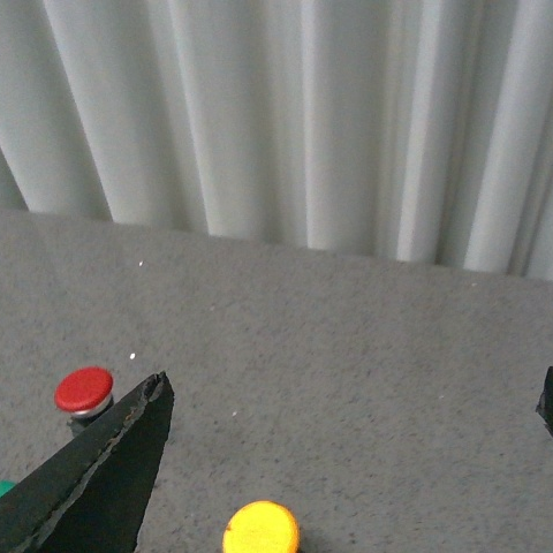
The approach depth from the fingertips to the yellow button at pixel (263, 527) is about 6.7 centimetres.
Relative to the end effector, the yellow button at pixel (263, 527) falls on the left.
